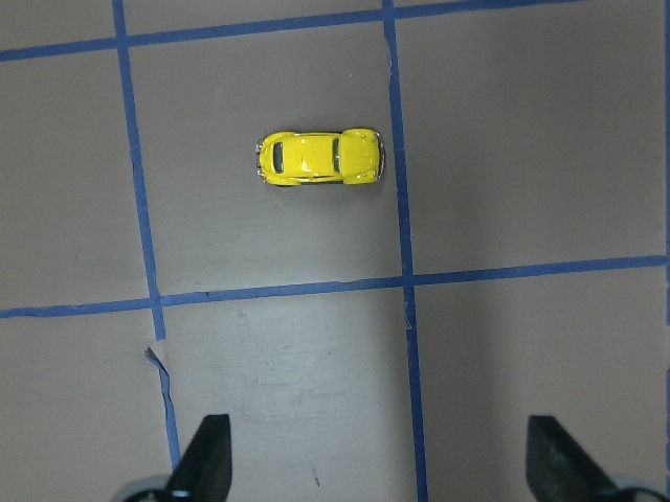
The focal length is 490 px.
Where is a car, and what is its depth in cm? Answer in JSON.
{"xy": [348, 157], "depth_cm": 41.6}
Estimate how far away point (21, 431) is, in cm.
48.7
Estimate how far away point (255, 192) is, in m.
0.453
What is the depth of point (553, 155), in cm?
44.1
